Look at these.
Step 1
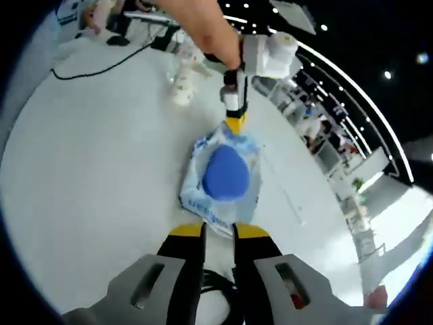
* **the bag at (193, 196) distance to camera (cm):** 16.4
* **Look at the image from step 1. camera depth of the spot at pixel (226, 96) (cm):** 20.2
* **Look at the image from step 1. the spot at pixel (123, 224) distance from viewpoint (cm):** 11.1
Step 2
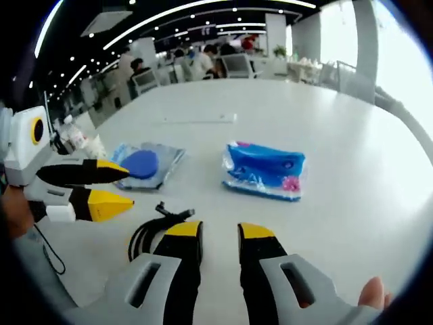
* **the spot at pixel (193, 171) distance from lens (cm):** 26.9
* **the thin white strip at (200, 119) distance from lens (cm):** 42.1
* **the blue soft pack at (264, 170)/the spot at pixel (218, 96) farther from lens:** spot at pixel (218, 96)
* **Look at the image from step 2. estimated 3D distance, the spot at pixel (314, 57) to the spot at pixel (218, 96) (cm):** 454.3
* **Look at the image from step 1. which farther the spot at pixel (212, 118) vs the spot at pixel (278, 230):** spot at pixel (212, 118)
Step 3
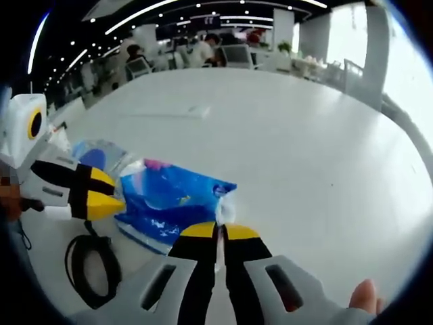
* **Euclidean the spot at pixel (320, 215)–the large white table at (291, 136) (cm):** 15.9
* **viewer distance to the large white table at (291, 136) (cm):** 24.8
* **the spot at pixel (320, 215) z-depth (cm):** 13.8
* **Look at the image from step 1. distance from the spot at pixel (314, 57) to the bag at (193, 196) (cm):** 575.0
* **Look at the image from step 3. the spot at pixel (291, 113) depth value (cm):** 31.2
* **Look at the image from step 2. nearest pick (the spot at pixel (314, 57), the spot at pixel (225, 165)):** spot at pixel (225, 165)
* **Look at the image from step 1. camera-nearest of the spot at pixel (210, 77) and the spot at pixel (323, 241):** spot at pixel (323, 241)
